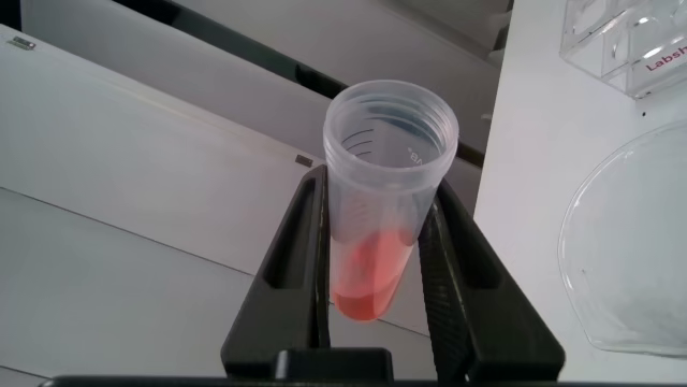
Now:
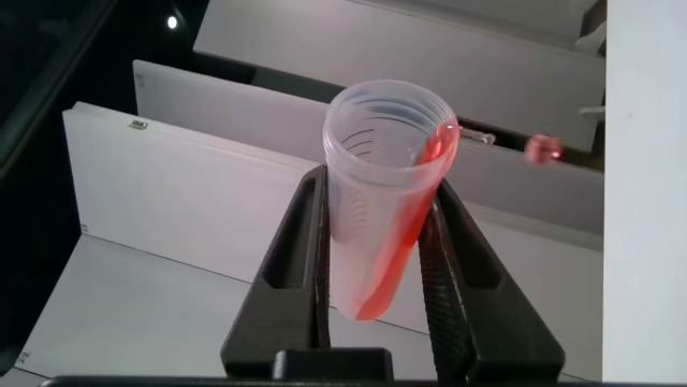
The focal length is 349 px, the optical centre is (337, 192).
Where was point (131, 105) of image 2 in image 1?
[13, 18]
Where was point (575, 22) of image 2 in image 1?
[493, 36]
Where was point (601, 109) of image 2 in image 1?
hidden
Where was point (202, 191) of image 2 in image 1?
[104, 135]
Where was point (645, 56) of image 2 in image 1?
[525, 81]
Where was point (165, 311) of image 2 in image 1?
[45, 261]
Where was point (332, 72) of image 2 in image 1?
[265, 32]
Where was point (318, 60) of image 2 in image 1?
[251, 16]
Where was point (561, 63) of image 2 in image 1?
[475, 70]
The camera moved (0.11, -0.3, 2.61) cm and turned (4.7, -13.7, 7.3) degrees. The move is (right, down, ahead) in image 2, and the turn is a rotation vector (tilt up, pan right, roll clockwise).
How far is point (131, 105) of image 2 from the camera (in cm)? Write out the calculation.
In image 1: (13, 18)
Lens distortion: small
With the camera's turn undone = (13, 18) rotated by (-4.7, 13.7, -7.3) degrees = (135, 107)
Disparity in x = 135 − 131 = 4 px, too small to triangulate
Estimated depth ≈ 242.9 cm
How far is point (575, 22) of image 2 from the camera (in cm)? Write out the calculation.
In image 1: (493, 36)
Lens distortion: small
With the camera's turn undone = (493, 36) rotated by (-4.7, 13.7, -7.3) degrees = (575, 24)
Disparity in y = 24 − 22 = 2 px, too small to triangulate
Estimated depth ≈ 180.2 cm
